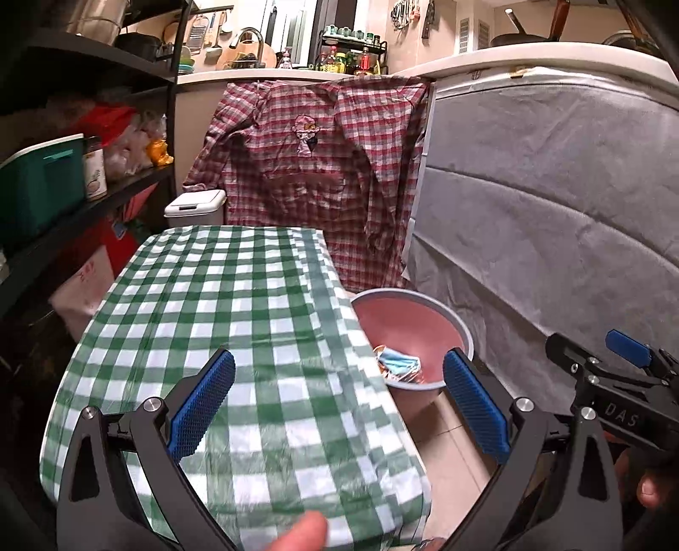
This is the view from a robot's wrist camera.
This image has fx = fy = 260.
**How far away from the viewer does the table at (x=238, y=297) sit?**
around 414 mm

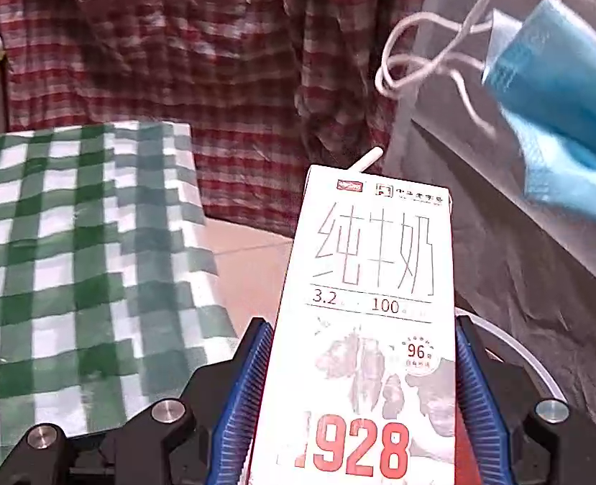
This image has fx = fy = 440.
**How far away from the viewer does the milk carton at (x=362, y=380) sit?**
around 100 mm

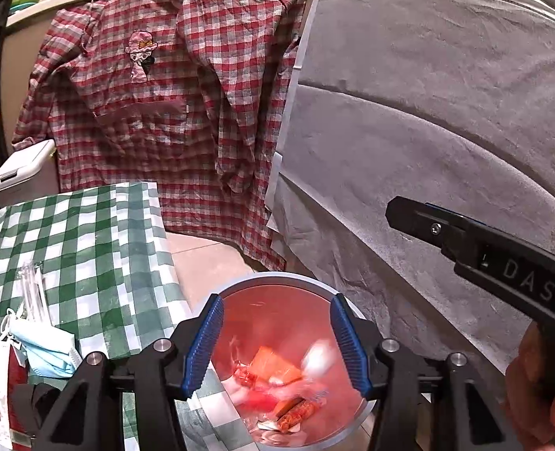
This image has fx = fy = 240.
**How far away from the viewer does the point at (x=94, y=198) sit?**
around 351 mm

